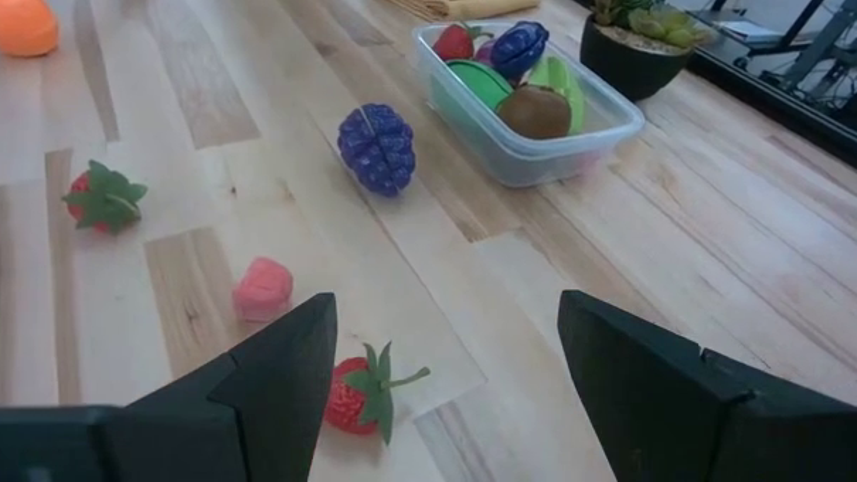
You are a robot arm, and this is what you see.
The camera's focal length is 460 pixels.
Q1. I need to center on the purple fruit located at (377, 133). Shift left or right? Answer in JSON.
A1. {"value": "left"}

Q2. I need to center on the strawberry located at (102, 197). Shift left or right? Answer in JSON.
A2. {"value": "left"}

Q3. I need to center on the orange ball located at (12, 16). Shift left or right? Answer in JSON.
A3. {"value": "left"}

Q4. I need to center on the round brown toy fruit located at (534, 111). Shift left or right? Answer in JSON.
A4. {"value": "right"}

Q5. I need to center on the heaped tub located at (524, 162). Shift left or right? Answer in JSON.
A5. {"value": "right"}

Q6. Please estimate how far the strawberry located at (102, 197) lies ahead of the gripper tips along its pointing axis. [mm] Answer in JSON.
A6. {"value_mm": 138}

